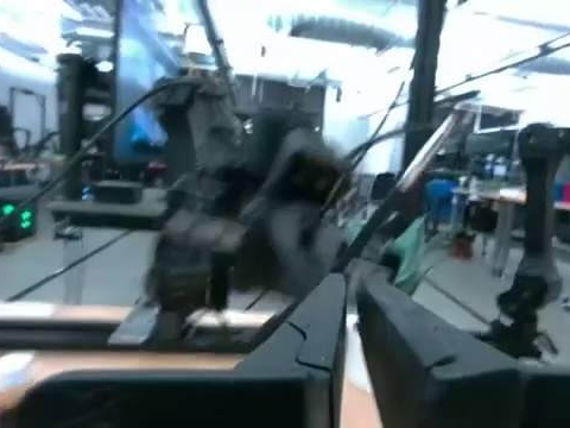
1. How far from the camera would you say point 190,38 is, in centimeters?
413.2
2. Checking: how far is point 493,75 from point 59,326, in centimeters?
511.1
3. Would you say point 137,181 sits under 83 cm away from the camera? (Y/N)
N
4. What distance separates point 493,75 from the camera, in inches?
174.7
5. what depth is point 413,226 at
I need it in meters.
0.571
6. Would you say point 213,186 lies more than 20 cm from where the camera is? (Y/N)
Y
